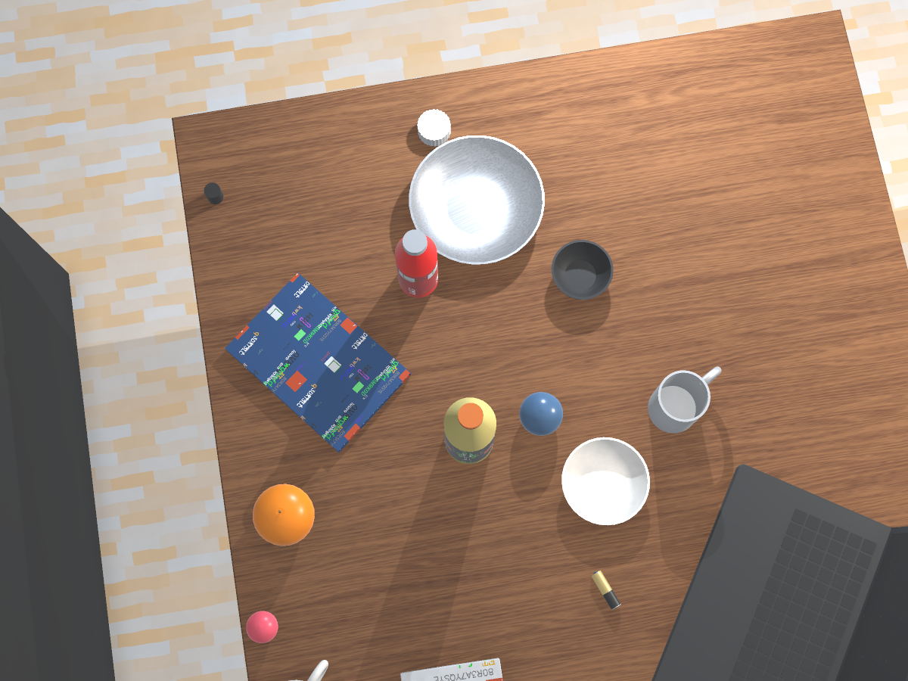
Input: From this vantage point, how far off is the bottle at (469, 430) in feet?
Output: approximately 5.2 feet
Input: Let me know the depth of the bowl at (477, 199). In feet, please.
Output: approximately 6.0 feet
Input: How far is the spot at pixel (328, 390) from where the picture was taken in feet?
Output: approximately 5.8 feet
Input: How far is the cap at (433, 127) located from the bowl at (477, 199) in feet?
Output: approximately 0.4 feet
Input: From the camera, how far is the cap at (433, 127) in feet?
Output: approximately 6.0 feet
